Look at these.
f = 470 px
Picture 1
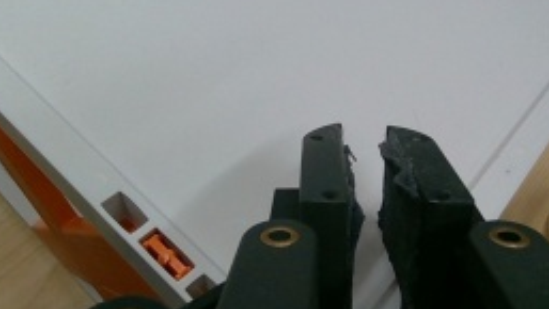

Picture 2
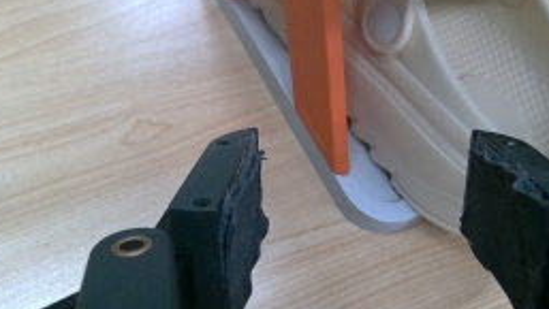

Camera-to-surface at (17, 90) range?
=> 8.1 inches
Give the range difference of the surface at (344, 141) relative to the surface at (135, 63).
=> -1.3 inches
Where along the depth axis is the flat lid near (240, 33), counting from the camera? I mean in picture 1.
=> 5.7 inches
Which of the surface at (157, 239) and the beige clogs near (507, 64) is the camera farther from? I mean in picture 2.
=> the beige clogs near (507, 64)
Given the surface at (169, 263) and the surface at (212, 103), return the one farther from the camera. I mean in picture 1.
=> the surface at (212, 103)
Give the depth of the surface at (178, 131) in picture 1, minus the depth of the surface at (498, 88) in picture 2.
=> -3.6 inches
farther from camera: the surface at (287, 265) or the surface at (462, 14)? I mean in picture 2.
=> the surface at (462, 14)
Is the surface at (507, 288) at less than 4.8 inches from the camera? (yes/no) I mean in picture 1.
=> yes
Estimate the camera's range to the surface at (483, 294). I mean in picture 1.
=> 2.5 inches
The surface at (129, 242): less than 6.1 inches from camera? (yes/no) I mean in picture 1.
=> yes
